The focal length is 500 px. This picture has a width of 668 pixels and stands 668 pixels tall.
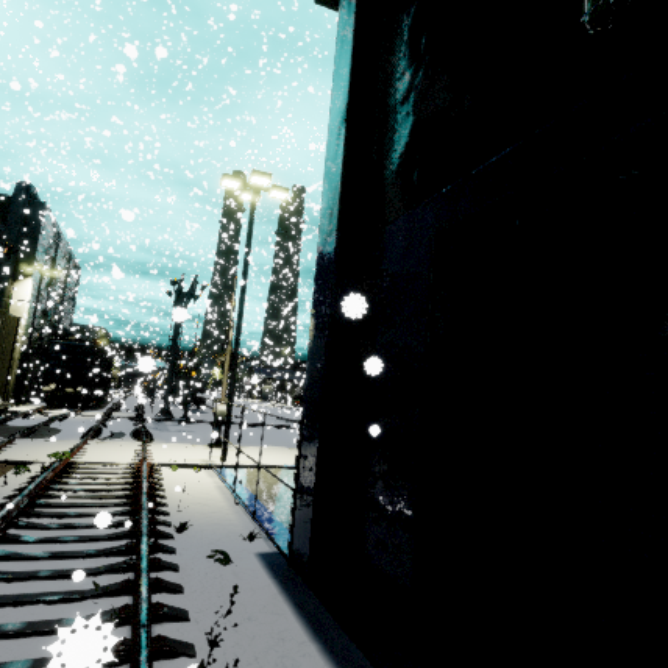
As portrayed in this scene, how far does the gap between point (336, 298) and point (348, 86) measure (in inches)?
138

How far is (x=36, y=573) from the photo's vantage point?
21.2ft

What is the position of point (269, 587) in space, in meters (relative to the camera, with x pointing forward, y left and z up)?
(6.86, 0.84, -3.35)

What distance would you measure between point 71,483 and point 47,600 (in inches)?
274

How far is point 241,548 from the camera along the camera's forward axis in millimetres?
8451

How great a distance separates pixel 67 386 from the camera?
37214 mm

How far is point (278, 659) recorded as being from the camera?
5.06 m

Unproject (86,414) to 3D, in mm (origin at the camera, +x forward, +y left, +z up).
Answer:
(33782, 16084, -5109)

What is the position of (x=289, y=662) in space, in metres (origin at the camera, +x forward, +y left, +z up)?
(5.01, 0.41, -3.16)

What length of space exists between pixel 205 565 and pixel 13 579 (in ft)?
7.58

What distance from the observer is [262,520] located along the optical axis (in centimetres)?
1021

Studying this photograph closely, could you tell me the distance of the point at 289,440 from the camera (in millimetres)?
28744

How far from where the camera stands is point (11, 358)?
16023mm

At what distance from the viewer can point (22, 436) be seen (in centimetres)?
2023

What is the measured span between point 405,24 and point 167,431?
2619 cm

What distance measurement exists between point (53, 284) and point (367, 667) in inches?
1957

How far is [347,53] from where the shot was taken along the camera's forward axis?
8186 mm

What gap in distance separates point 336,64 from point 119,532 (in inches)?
341
